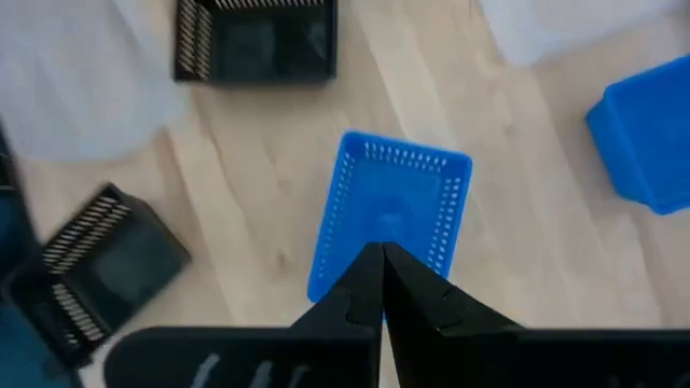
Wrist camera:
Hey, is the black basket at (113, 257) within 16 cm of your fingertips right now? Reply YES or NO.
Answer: NO
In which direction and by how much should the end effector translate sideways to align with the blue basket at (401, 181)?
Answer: Right 4.4 cm
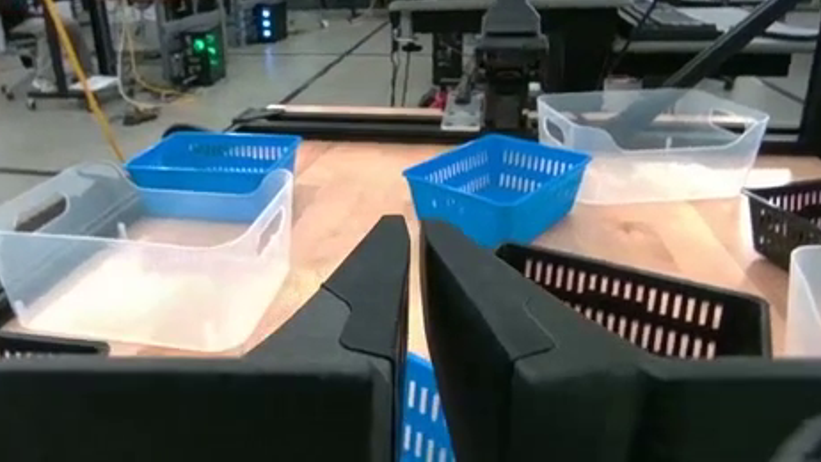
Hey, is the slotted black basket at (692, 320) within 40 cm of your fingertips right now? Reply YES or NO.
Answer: YES
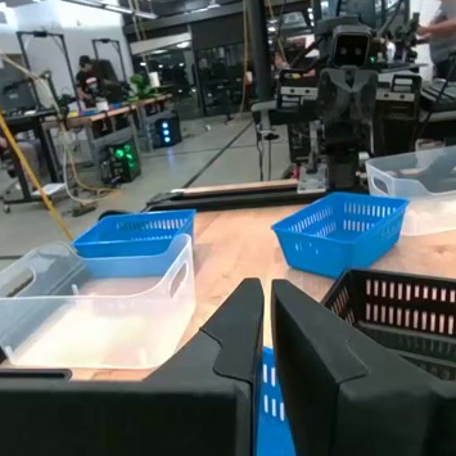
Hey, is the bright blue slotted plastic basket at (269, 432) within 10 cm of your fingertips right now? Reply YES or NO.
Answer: NO
